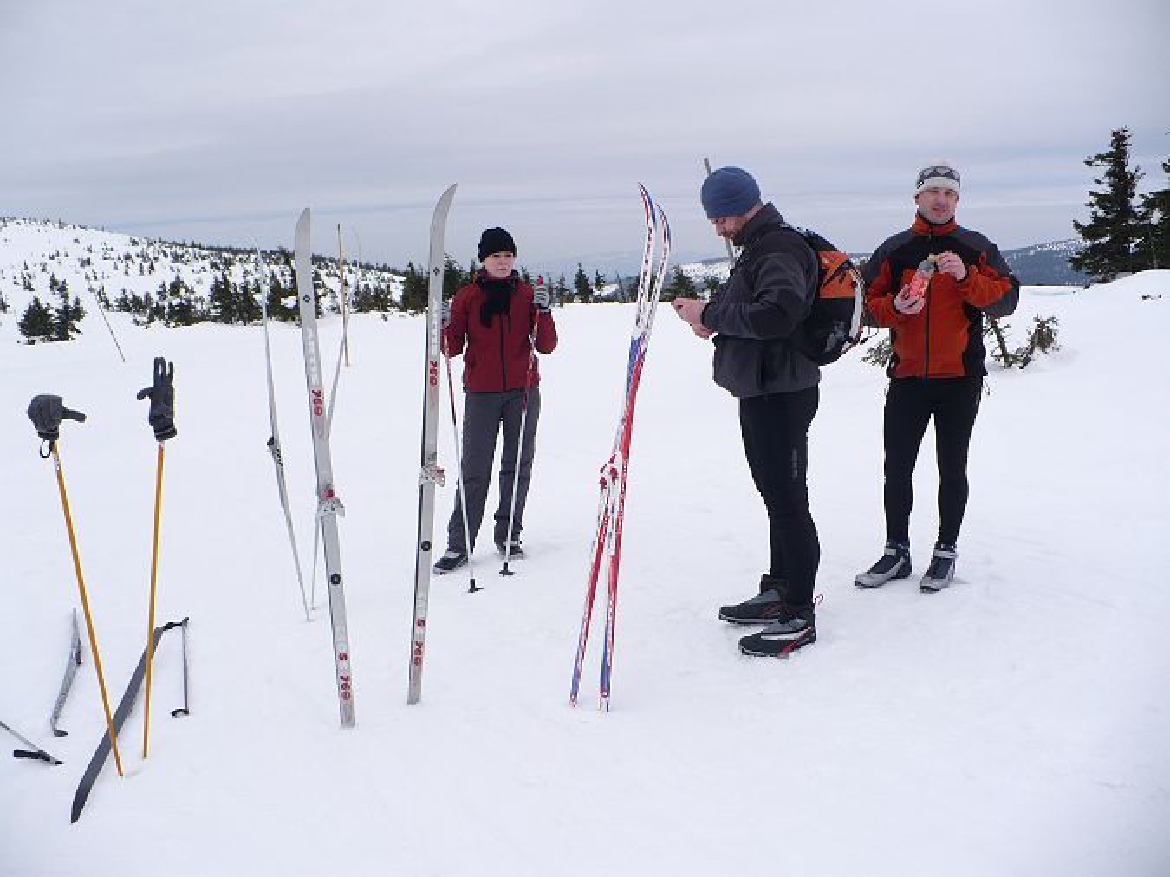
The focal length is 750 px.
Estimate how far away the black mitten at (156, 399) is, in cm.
278.9
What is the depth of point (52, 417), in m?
2.672
